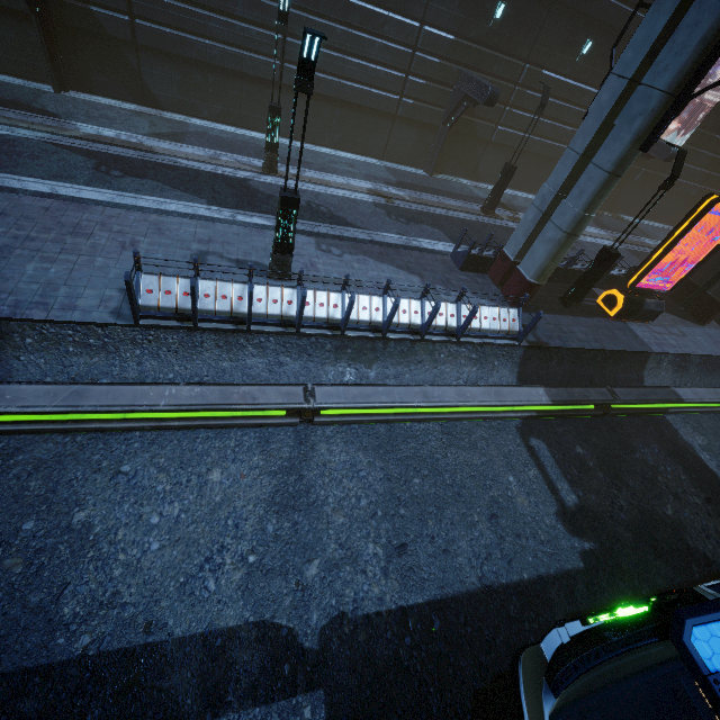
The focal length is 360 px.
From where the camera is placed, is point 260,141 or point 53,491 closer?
point 53,491

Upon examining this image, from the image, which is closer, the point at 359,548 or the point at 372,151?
the point at 359,548

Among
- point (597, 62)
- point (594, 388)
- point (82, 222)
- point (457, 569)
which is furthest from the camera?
point (597, 62)

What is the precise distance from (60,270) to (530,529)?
12703 millimetres

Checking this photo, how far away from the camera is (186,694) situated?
5191 millimetres

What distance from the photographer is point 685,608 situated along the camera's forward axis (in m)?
2.90

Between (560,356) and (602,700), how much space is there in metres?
9.83

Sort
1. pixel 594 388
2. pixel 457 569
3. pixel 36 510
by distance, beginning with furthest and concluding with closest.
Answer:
pixel 594 388, pixel 457 569, pixel 36 510

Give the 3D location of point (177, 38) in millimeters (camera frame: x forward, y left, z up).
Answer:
(15219, 7728, 13578)

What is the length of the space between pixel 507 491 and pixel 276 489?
568 cm

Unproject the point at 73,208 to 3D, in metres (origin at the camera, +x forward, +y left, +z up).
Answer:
(10.28, 8.18, 4.32)

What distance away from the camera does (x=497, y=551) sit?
787 centimetres

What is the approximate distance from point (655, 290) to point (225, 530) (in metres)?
17.1

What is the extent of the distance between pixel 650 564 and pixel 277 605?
8813 millimetres

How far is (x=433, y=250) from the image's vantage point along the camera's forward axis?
14.6 meters

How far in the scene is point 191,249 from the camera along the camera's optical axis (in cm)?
1045

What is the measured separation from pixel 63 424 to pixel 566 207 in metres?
13.9

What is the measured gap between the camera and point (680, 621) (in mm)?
2859

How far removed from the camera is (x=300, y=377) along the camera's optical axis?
30.9 ft

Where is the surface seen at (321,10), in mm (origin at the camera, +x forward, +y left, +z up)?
(15453, 1666, 14994)

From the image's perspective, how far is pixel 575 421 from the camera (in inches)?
451

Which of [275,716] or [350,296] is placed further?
[350,296]

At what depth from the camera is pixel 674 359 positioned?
14.2 meters
